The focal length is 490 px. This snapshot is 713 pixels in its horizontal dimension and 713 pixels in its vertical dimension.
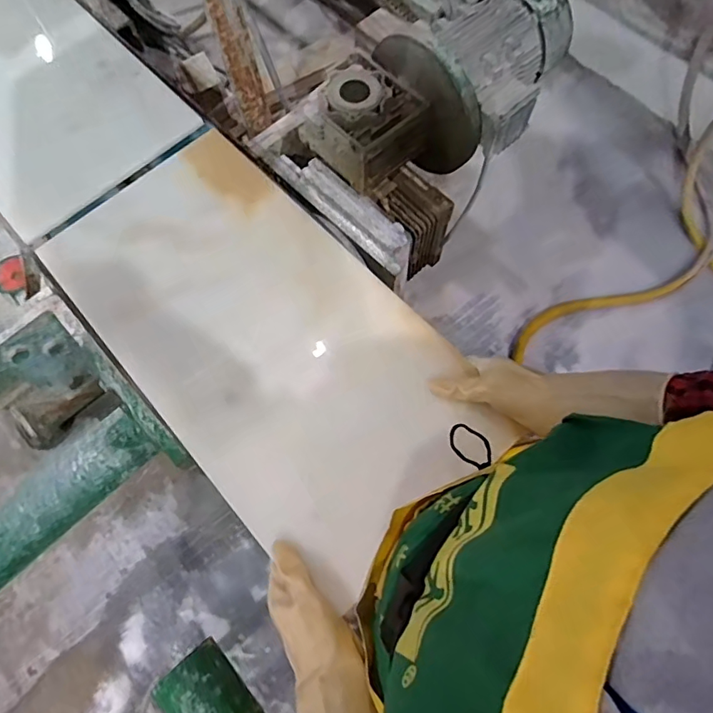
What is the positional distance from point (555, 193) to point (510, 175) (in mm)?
168

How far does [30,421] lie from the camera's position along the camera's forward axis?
1175 millimetres

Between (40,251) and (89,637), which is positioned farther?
(89,637)

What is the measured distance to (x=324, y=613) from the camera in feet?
1.50

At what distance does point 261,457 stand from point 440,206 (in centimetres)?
46.3

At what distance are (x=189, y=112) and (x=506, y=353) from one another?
1.02m

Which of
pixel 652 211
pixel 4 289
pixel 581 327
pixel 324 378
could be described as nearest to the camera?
pixel 324 378

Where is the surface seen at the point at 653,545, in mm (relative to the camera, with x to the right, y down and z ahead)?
(128, 81, 212)

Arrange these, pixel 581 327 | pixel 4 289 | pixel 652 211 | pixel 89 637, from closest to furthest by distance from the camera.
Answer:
pixel 4 289 → pixel 89 637 → pixel 581 327 → pixel 652 211

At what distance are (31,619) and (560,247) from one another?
177.3 centimetres

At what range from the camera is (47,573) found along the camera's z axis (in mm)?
1227

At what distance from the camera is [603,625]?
0.20m

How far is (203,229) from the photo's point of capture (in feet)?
2.16

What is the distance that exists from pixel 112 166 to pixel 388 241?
0.42 m

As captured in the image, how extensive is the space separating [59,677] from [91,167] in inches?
45.60

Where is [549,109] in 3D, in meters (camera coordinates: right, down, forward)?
(0.705, -0.903, 1.799)

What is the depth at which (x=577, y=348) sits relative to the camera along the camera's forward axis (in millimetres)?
1370

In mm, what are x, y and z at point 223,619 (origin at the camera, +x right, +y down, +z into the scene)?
(-323, 640, 1199)

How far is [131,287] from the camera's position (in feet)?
2.07

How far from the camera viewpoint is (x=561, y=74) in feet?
5.65

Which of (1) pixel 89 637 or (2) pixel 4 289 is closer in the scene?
(2) pixel 4 289

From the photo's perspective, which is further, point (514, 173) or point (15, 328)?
point (514, 173)

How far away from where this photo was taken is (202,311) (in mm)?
610
